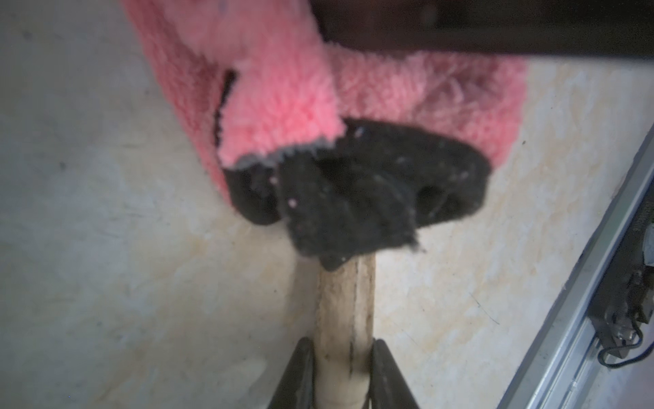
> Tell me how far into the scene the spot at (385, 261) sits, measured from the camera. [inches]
It's 4.2 inches away.
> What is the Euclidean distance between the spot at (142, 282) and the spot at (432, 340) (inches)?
About 5.2 inches.
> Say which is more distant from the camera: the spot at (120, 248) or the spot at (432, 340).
The spot at (432, 340) sits farther back.
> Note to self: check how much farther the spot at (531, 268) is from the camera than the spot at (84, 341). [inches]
Approximately 3.5 inches.
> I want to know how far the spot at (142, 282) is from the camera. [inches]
It's 2.8 inches away.
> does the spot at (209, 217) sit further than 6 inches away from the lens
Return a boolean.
False
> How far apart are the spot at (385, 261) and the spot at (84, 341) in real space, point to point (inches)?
I'd say 4.1 inches.
